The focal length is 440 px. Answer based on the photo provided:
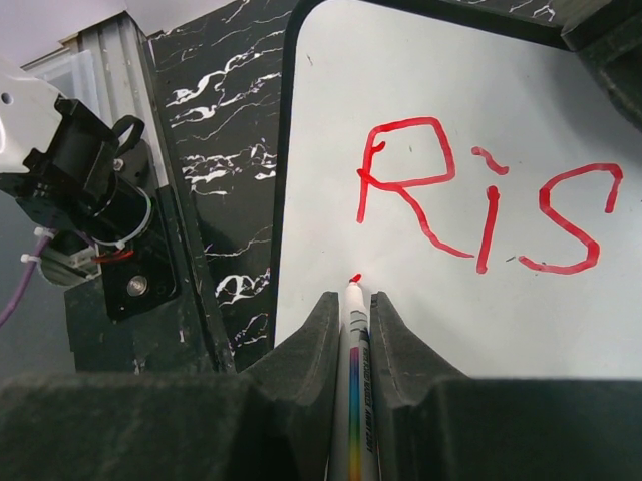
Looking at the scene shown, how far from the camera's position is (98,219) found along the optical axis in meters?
0.389

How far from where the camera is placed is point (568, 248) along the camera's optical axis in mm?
137

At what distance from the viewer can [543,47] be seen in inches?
4.64

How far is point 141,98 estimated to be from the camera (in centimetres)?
53.1

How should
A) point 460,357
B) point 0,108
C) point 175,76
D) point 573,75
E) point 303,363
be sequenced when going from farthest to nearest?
point 175,76 → point 0,108 → point 460,357 → point 573,75 → point 303,363

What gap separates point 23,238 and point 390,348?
0.510 m

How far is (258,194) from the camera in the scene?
431mm

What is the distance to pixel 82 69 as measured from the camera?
0.581m

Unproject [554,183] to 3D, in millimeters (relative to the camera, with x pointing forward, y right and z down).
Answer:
(132, 74, -18)

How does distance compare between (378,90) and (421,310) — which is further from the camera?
(421,310)

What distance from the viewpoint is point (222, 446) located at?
31 millimetres

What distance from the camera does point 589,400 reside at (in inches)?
1.21

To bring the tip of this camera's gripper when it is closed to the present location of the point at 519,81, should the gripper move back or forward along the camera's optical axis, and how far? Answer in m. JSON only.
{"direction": "back", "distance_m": 0.024}

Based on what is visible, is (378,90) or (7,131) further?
(7,131)

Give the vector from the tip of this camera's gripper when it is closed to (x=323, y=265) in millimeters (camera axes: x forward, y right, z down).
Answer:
(55, -4, -8)

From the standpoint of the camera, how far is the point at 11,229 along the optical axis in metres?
0.492

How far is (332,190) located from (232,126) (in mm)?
328

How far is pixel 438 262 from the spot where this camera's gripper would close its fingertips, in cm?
4.7

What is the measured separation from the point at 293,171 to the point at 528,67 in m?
0.099

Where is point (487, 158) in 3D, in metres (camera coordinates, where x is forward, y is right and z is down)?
(0.140, 0.055, -0.027)

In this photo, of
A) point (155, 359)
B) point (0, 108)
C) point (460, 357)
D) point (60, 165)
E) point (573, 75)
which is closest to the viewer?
point (573, 75)

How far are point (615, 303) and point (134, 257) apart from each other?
1.330ft

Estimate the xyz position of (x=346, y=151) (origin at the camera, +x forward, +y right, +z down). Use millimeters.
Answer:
(168, 10, -34)

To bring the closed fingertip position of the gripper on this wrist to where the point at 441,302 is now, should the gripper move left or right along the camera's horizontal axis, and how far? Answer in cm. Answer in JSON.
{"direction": "right", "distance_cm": 4.4}

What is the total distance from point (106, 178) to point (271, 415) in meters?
0.372

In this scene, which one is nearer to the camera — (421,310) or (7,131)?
(421,310)

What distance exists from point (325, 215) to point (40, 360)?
363 mm
